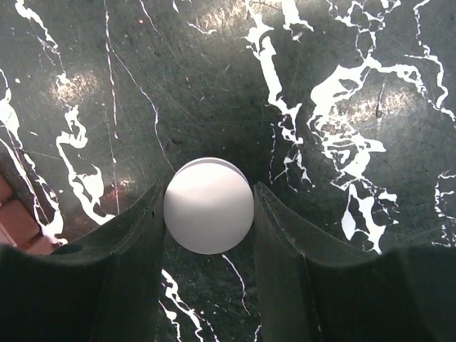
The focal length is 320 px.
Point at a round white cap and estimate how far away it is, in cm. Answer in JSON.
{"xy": [209, 206], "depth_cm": 12.2}
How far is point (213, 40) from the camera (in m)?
0.141
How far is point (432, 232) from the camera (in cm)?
15.0
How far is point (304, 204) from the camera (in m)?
0.159
